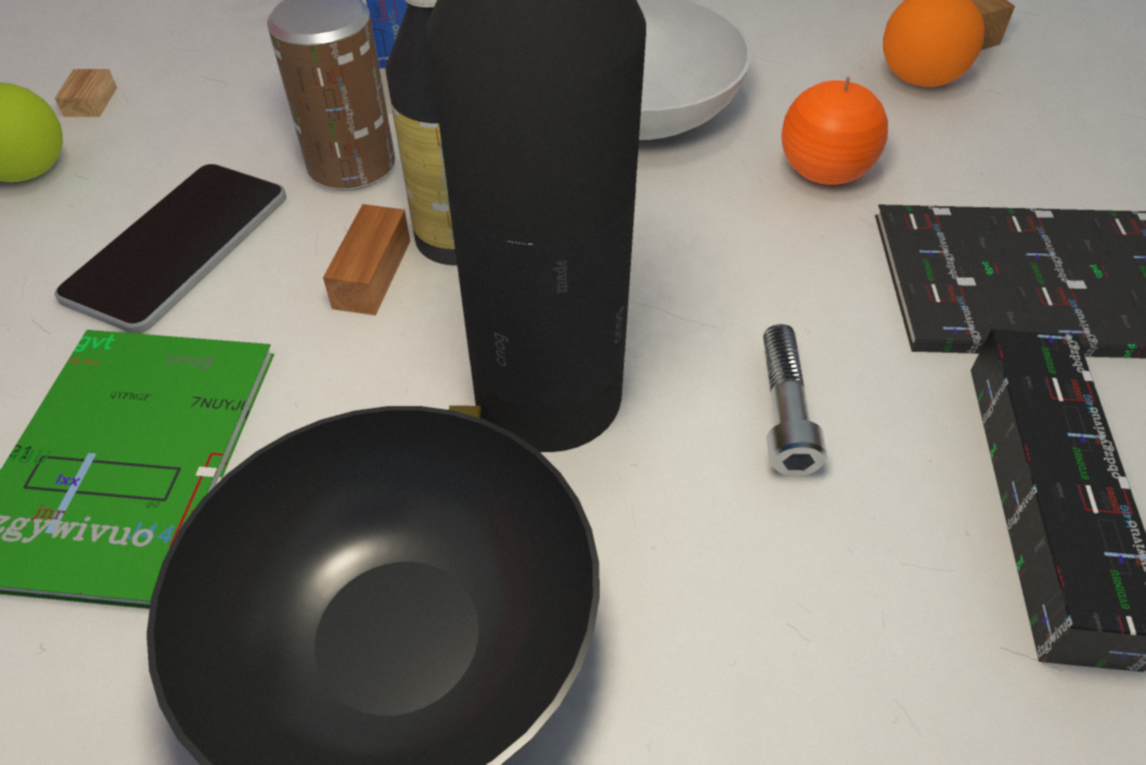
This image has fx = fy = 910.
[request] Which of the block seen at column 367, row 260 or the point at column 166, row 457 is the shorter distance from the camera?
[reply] The point at column 166, row 457
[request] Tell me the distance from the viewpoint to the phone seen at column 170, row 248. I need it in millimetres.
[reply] Around 611 millimetres
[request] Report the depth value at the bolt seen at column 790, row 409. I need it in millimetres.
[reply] Around 502 millimetres
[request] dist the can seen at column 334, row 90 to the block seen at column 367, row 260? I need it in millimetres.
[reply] Around 121 millimetres
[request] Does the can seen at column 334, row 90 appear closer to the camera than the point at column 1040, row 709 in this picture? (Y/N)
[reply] N
